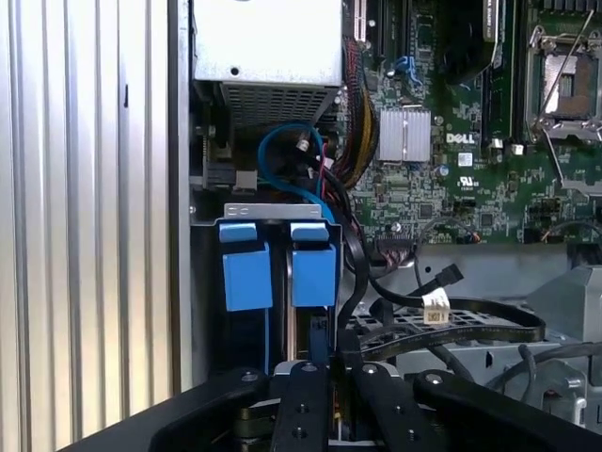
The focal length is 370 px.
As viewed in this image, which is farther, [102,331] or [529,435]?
[102,331]

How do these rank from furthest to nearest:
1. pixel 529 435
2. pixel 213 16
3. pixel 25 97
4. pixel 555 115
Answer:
pixel 555 115 > pixel 25 97 > pixel 213 16 > pixel 529 435

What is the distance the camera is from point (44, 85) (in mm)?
291

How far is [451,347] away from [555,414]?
0.211 ft

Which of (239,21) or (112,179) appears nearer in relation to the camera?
(239,21)

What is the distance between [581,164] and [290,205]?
31.5 centimetres

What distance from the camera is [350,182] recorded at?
0.251 metres

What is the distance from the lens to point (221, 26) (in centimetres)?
15.1

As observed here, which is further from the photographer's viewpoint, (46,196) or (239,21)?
(46,196)

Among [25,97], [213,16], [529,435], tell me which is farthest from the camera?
[25,97]

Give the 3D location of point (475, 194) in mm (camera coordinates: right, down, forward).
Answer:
(153, -31, 326)

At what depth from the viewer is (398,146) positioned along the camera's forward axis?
1.005 ft

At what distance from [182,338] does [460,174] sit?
0.881 ft

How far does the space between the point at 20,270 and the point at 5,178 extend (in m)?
0.074

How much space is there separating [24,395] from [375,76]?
38.9cm

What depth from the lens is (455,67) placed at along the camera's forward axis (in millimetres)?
275

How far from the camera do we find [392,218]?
316 millimetres

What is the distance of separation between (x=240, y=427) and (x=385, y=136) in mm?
256

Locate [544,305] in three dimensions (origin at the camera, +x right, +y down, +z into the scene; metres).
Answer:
(0.192, 0.060, 0.291)

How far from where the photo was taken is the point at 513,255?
34.6cm

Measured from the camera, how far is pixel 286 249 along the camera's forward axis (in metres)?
0.177

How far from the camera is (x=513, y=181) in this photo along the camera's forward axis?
329 mm

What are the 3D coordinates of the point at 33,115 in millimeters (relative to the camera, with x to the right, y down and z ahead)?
(-213, -91, 291)
